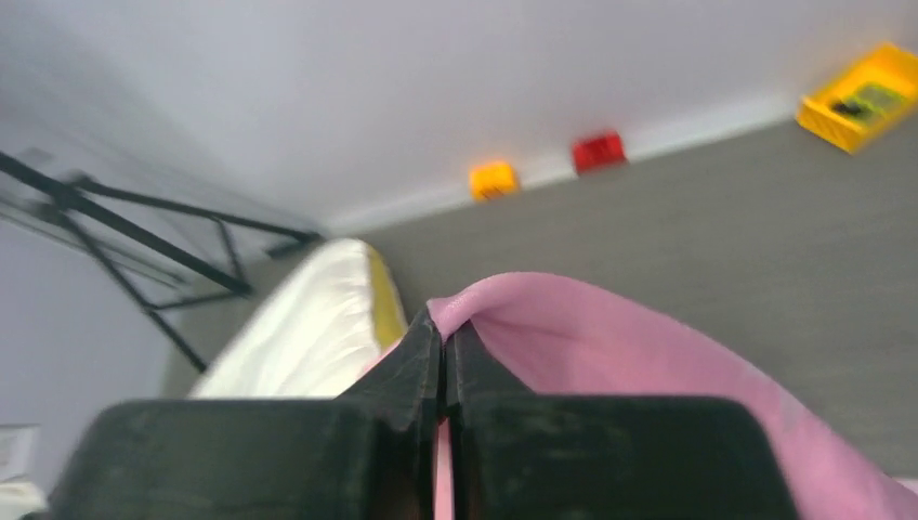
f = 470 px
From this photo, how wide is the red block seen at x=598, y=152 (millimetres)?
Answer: Approximately 43 millimetres.
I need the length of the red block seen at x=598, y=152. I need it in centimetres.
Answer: Approximately 6.3 centimetres.
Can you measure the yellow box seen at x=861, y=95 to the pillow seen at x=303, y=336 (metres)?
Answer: Approximately 0.660 metres.
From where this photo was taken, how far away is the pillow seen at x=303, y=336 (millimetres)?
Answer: Approximately 566 millimetres.
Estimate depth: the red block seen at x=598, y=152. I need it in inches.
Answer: Approximately 22.8 inches.
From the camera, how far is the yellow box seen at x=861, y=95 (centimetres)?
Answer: Approximately 47.5 centimetres.
